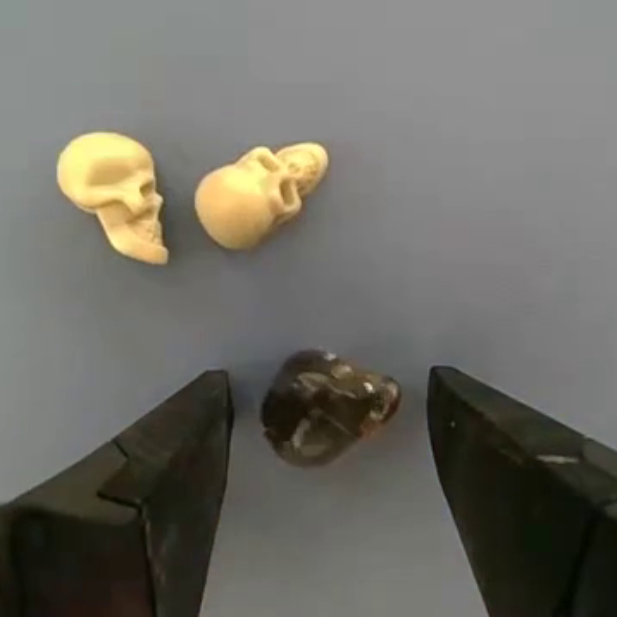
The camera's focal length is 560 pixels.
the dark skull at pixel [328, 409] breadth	2.0 cm.
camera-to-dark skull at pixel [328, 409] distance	9.9 cm.
